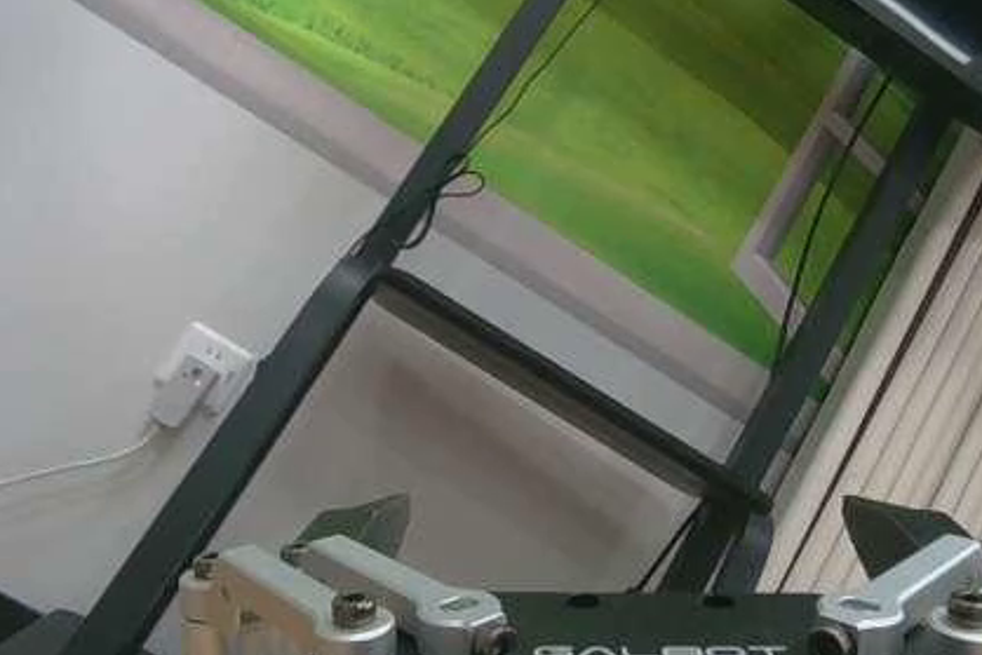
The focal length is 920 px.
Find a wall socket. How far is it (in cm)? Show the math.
Location: (205, 372)
Endpoints: (168, 427), (227, 341)
Size in the image = sqrt((227 - 168)**2 + (427 - 341)**2) = 104 px
True size ~ 12.0 cm
Depth = focal length * true size / size in the image = 920 * 12.0 / 104 = 106.2 cm
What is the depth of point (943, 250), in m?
1.239
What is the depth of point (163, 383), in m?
1.103
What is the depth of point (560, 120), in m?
1.247
